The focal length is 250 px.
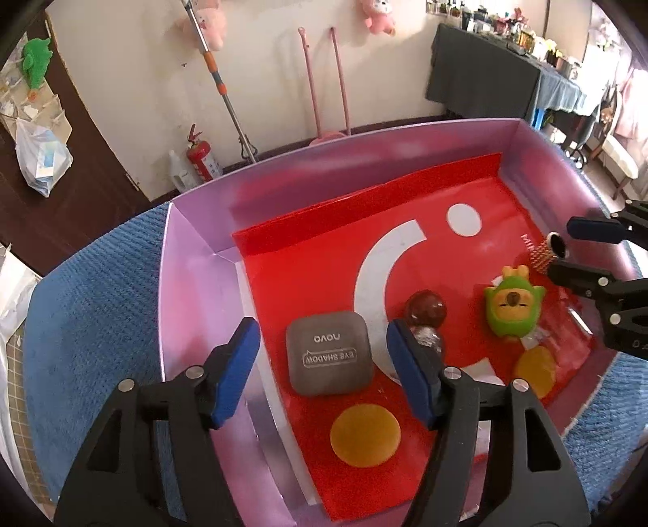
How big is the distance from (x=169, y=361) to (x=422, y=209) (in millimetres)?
203

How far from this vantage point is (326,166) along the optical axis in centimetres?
15.7

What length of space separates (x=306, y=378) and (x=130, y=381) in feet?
0.305

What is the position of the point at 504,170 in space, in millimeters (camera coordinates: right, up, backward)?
(193, 93, -199)

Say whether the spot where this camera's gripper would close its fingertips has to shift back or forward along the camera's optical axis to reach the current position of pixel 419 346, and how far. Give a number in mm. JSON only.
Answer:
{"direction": "back", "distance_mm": 41}

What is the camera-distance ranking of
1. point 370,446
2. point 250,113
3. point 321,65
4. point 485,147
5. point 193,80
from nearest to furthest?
point 370,446 < point 485,147 < point 193,80 < point 321,65 < point 250,113

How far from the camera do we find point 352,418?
0.113m

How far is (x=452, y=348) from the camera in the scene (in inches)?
5.58

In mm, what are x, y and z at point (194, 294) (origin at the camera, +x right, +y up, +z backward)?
(-78, -21, -138)

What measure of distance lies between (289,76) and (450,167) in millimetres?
1122

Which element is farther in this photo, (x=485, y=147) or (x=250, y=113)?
(x=250, y=113)

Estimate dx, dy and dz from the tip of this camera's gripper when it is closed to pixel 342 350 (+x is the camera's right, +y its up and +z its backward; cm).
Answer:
(1.2, -1.6, -0.3)

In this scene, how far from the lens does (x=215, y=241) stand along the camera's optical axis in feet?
0.589

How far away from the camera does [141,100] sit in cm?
74.5

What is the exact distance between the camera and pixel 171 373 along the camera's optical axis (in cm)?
8.9

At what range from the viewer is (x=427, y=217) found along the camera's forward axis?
19.0 cm

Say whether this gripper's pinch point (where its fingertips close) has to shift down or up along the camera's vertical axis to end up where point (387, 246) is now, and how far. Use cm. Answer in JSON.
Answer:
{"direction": "up", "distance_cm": 4.4}

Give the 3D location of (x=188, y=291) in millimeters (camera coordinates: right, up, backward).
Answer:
(-78, -19, -132)

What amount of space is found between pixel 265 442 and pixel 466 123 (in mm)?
272

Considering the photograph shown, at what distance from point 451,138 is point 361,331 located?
0.529 feet

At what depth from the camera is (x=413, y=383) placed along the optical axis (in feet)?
0.256

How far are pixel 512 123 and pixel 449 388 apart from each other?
9.44 inches

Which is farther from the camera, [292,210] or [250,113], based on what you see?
[250,113]

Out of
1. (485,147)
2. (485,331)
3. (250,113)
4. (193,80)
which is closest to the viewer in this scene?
(485,331)

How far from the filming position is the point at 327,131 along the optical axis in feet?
4.225

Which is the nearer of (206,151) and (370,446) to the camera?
(370,446)

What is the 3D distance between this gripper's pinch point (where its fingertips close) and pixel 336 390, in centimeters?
4.1
